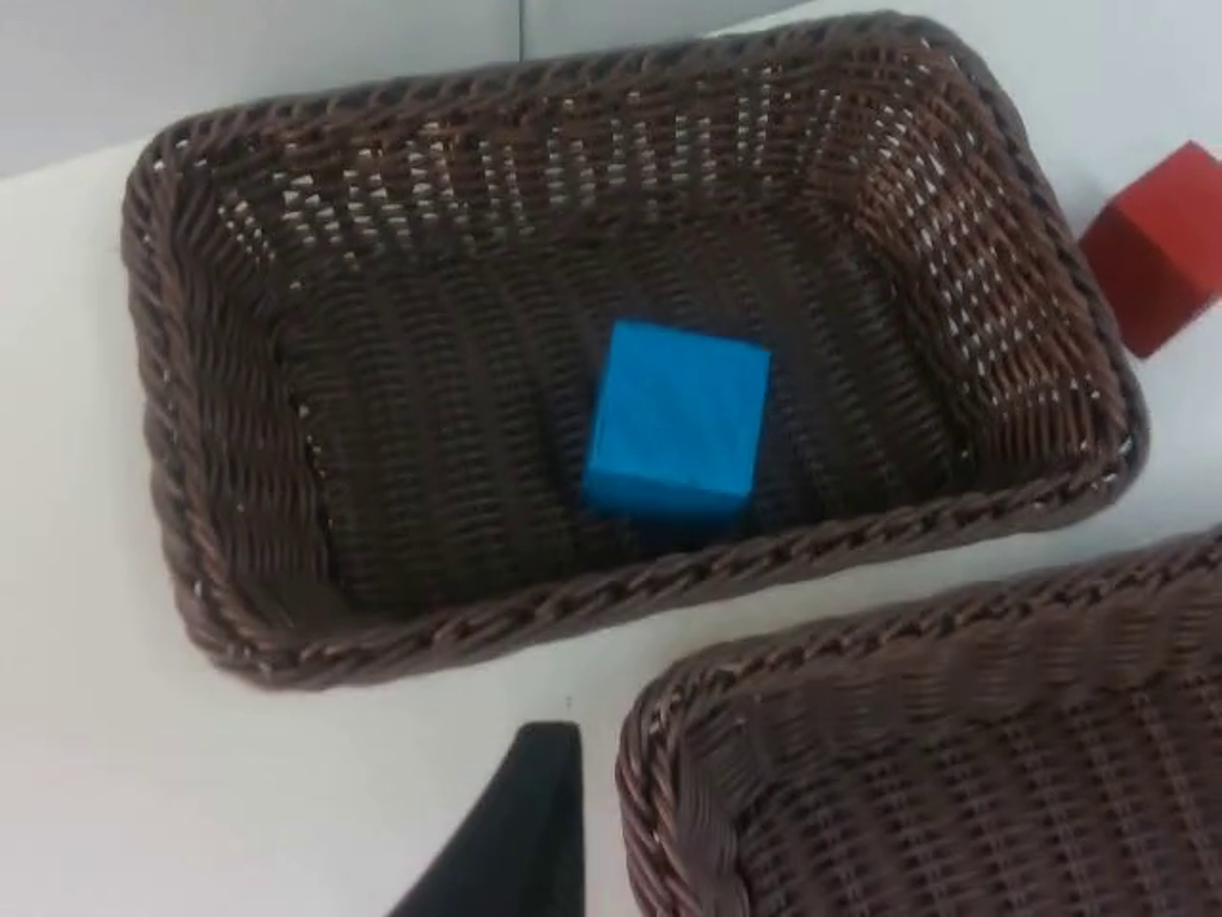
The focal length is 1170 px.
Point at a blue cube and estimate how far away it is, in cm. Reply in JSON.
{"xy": [676, 421], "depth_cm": 34.9}
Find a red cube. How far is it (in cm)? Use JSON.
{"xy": [1158, 266], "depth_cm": 41.7}
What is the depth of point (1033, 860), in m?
0.104
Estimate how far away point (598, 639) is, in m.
0.390
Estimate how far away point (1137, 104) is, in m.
0.502
